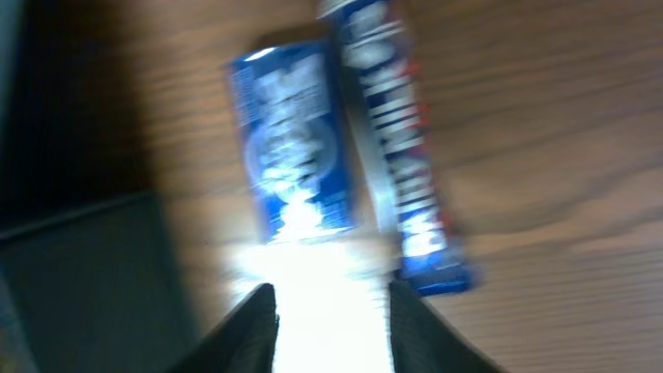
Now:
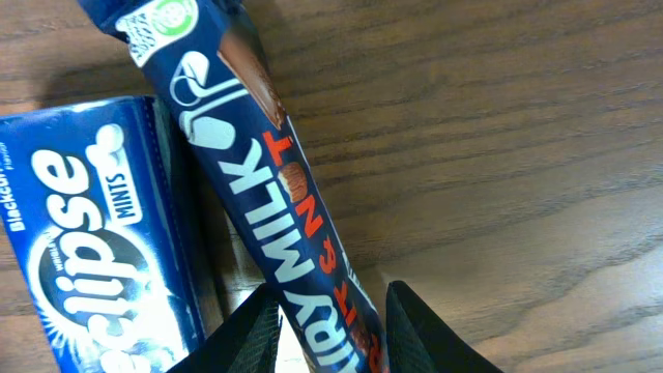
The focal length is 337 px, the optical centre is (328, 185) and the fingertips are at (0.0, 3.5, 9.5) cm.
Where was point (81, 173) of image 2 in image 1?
[293, 85]
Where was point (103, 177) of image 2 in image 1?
[305, 88]
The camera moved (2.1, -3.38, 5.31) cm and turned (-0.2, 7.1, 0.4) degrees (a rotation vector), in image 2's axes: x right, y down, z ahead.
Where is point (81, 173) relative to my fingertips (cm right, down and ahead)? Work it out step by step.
Same point in image 1: (293, 85)
Lens distortion: small
Corrected for the turn = (293, 85) rotated by (0.2, -7.1, -0.4) degrees = (249, 82)
Shift in x = 249 - 81 = 168 px
Pixels from centre = 249 - 328 = -79 px
Depth = (focal length * move right - pixels from centre * move ahead) / shift = (337 * 2.1 - (-79) * 5.31) / 168 = (707.7 - (-419.49)) / 168 = 1127.19 / 168 = 6.7 cm
Right of the camera = (x - centre x) * depth / focal length = (81 - 328) * 6.7 / 337 = -4.9 cm
Down from the camera = (y - centre y) * depth / focal length = (173 - 185) * 6.7 / 337 = -0.2 cm
From the fingertips = (right, down, depth) - fingertips = (-4.9, -0.2, 6.7) - (0.0, 3.5, 9.5) = (-4.9, -3.7, -2.8) cm
Between the fingers? no
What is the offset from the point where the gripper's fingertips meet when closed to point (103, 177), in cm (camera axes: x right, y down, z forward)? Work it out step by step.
Same point in image 1: (305, 88)
Lens distortion: small
Corrected for the turn = (305, 88) rotated by (0.2, -7.1, -0.4) degrees = (262, 85)
Shift in x = 262 - 103 = 159 px
Pixels from centre = 262 - 328 = -66 px
Depth = (focal length * move right - pixels from centre * move ahead) / shift = (337 * 2.1 - (-66) * 5.31) / 159 = (707.7 - (-350.46)) / 159 = 1058.16 / 159 = 6.7 cm
Right of the camera = (x - centre x) * depth / focal length = (103 - 328) * 6.7 / 337 = -4.5 cm
Down from the camera = (y - centre y) * depth / focal length = (177 - 185) * 6.7 / 337 = -0.2 cm
From the fingertips = (right, down, depth) - fingertips = (-4.5, -0.2, 6.7) - (0.0, 3.5, 9.5) = (-4.5, -3.7, -2.8) cm
Between the fingers? no
